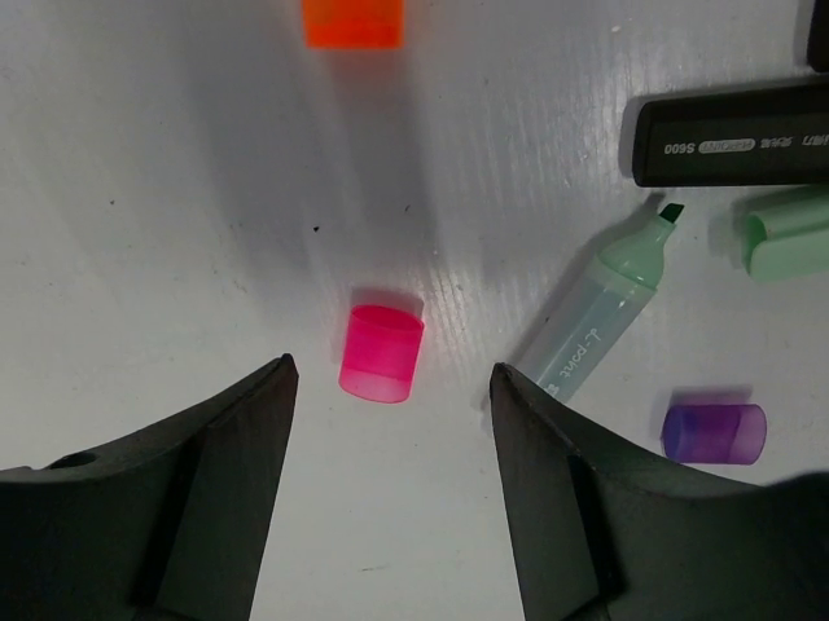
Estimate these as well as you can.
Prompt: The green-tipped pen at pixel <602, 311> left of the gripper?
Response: no

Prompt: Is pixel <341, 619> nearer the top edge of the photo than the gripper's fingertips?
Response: no

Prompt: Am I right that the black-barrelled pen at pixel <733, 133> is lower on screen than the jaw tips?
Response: no

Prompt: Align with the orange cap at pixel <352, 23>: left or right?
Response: left

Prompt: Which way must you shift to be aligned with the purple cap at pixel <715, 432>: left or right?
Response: right

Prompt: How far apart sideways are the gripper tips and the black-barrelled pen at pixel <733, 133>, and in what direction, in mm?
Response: right 93 mm

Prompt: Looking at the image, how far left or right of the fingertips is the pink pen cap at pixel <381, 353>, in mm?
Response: left 5 mm

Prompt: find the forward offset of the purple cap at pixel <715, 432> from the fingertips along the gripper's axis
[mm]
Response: 6 mm

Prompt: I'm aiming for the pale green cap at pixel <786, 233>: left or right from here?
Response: right

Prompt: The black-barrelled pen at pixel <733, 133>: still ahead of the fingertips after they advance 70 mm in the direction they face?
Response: no

